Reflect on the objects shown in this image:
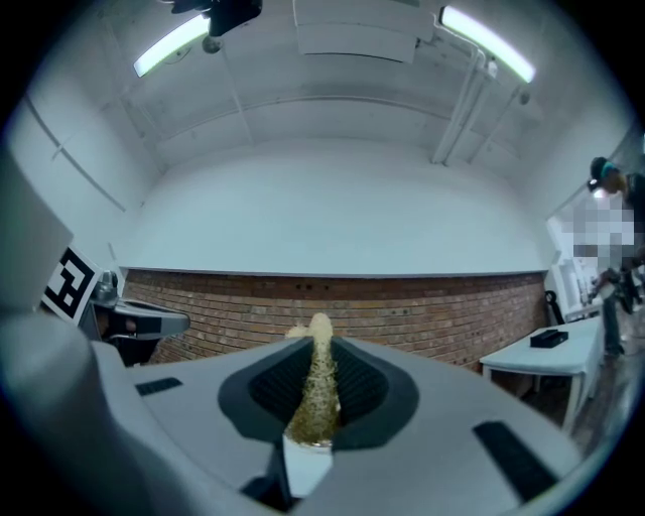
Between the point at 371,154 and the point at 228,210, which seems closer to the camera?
the point at 228,210

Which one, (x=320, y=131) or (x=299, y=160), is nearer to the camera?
(x=299, y=160)

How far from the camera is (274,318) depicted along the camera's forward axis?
0.92m

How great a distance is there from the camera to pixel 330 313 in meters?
0.94

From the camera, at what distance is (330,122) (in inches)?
53.34

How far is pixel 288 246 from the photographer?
0.97m

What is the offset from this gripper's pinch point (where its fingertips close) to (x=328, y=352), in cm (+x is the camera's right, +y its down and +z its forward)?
(1.0, 1.7, -0.1)

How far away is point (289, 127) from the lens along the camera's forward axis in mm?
1387

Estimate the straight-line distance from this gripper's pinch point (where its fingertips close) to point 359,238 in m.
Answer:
0.94

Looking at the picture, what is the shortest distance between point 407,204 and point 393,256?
0.53 m

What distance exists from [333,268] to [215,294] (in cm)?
89.1

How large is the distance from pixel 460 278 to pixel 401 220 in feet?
2.29

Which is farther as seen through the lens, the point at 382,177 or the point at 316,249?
the point at 382,177

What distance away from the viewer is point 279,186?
3.901ft

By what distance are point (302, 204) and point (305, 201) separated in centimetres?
3.7

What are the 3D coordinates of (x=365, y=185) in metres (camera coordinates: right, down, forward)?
(0.346, -0.624, 1.190)

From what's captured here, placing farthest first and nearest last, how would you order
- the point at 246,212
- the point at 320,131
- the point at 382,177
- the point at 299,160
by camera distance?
1. the point at 320,131
2. the point at 299,160
3. the point at 382,177
4. the point at 246,212

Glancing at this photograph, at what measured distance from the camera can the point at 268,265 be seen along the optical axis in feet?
3.02

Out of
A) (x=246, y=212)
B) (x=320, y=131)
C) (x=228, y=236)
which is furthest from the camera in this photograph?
(x=320, y=131)

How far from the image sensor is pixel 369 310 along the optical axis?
93.9 cm

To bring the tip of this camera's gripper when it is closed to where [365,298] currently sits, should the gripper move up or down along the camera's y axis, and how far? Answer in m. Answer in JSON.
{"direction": "down", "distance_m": 0.204}

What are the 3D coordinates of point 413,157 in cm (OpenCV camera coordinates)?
(101.7, -116.5, 140.0)

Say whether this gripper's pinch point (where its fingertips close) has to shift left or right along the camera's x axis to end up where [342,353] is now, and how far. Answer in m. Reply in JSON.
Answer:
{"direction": "right", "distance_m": 0.019}

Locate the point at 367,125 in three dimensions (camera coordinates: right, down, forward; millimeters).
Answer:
(488, -1528, 1366)

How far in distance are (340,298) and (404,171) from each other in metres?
1.36

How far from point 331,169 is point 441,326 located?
5.096 ft

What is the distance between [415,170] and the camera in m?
1.30
